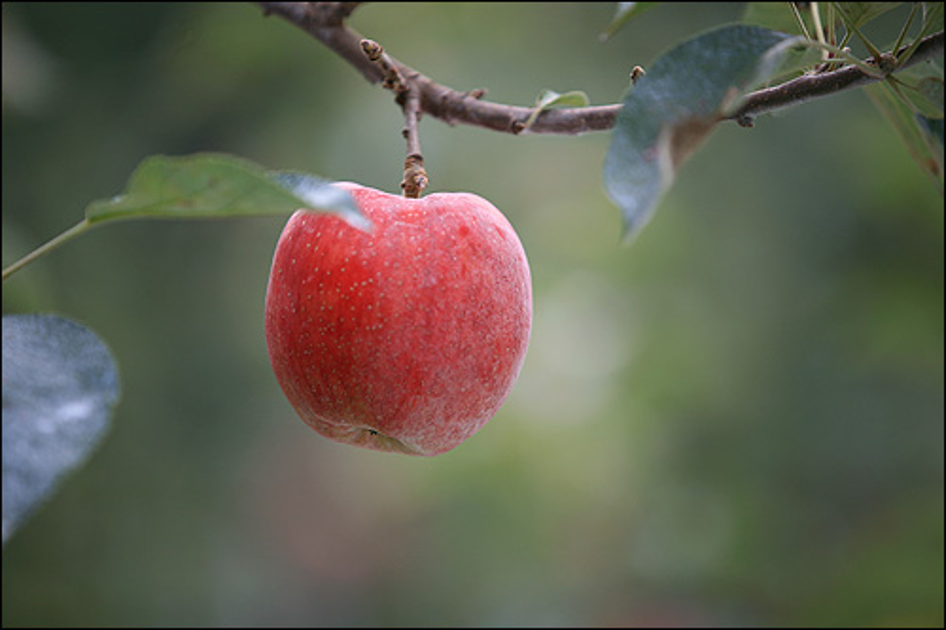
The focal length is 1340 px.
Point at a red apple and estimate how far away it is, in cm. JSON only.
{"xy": [400, 318], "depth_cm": 40.2}
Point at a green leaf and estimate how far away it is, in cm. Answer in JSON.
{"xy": [218, 192], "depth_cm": 32.3}
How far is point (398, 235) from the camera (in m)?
0.408
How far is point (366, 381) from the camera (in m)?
0.406
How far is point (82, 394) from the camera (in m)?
0.343
